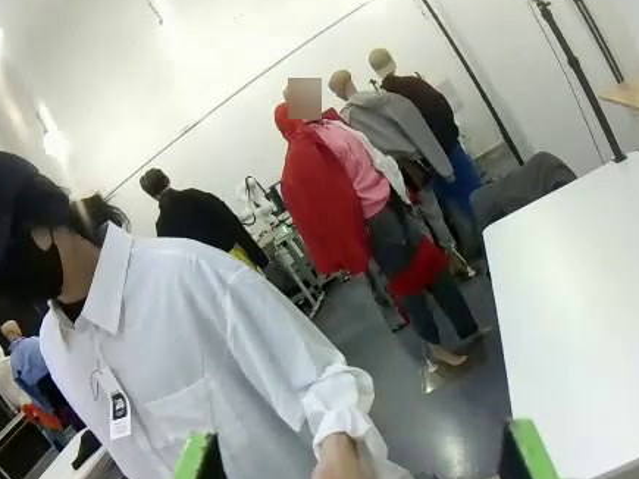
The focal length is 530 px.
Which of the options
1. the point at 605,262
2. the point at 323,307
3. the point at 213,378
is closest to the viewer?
the point at 213,378

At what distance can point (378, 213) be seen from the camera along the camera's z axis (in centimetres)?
240.5

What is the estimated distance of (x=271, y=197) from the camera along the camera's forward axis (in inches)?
202.42

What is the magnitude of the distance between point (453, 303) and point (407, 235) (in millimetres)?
443

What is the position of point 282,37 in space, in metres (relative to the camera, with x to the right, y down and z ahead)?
(-0.378, -2.039, 5.075)

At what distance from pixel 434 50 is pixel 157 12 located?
9.455 feet

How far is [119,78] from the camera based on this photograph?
5403 millimetres

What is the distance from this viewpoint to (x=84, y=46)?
5.31 meters

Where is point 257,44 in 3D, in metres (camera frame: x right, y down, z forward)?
(-0.632, -1.984, 5.126)

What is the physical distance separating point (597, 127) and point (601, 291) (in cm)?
272.0

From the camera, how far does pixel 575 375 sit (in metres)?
0.78

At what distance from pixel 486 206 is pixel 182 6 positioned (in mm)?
4240

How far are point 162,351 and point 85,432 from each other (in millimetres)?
2012

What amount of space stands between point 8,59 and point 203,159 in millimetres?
2909

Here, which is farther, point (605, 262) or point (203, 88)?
point (203, 88)

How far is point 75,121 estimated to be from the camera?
562.7 centimetres

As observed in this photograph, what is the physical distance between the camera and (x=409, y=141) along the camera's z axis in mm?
3188

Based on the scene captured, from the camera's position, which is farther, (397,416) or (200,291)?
(397,416)

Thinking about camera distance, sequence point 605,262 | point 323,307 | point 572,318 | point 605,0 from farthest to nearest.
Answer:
1. point 323,307
2. point 605,0
3. point 605,262
4. point 572,318

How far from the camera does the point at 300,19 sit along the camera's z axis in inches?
196.52

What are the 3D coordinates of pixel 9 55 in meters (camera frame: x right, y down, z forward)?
(-3.774, -2.319, 5.442)

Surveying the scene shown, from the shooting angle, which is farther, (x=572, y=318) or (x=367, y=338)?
(x=367, y=338)

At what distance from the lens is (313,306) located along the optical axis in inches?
183.27
